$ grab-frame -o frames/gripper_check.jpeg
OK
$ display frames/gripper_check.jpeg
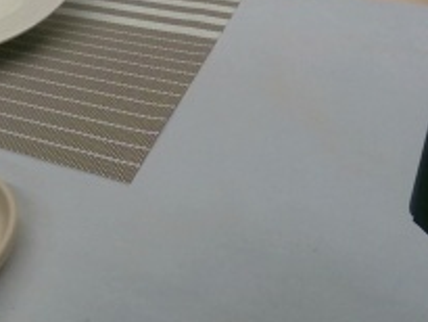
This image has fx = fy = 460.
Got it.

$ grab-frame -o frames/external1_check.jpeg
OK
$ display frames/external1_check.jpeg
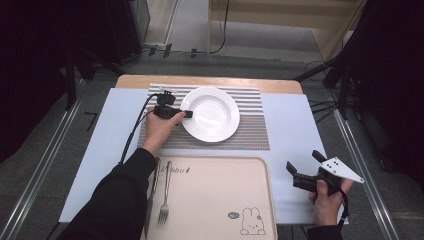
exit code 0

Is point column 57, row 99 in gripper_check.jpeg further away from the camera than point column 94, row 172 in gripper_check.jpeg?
Yes.
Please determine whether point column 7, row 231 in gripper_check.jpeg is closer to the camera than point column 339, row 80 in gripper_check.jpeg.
Yes.
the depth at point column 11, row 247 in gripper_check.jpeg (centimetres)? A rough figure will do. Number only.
17
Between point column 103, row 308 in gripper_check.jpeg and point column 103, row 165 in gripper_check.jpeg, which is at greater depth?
point column 103, row 165 in gripper_check.jpeg
